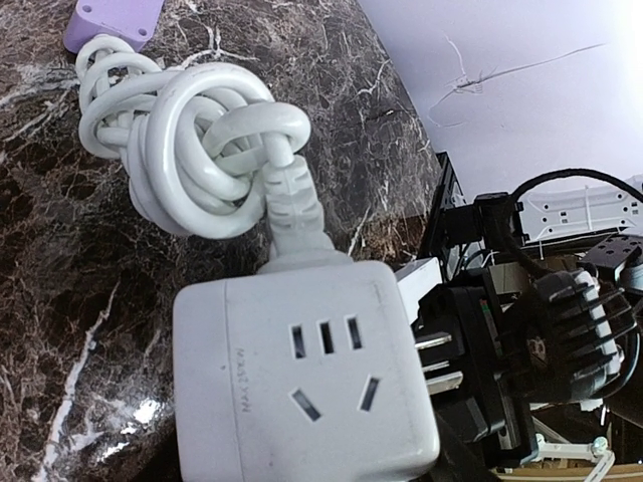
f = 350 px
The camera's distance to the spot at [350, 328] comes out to 7.7cm.
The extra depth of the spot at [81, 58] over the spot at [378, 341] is 5.4cm.
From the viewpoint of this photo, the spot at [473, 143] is 65.2cm away.
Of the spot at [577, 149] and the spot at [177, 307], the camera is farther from the spot at [577, 149].
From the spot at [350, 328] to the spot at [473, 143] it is 70.1cm.
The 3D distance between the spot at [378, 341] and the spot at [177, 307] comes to 4.9cm.
